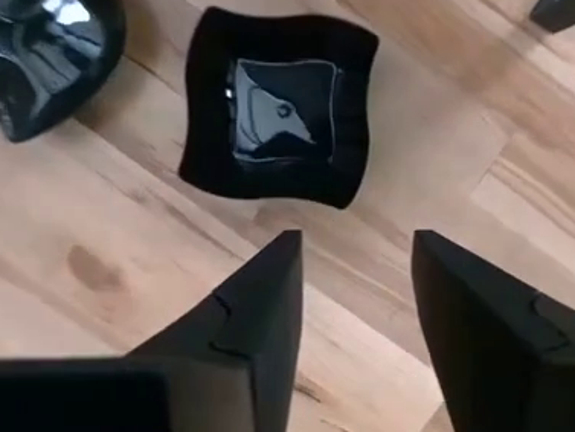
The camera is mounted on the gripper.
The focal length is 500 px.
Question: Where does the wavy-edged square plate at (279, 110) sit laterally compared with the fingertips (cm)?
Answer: 3.1 cm left.

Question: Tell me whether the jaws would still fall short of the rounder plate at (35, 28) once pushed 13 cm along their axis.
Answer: Yep.

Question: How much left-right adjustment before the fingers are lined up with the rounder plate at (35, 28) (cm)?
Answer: Close to 15.2 cm left.

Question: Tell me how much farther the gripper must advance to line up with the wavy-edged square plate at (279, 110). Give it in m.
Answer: Still 0.160 m.

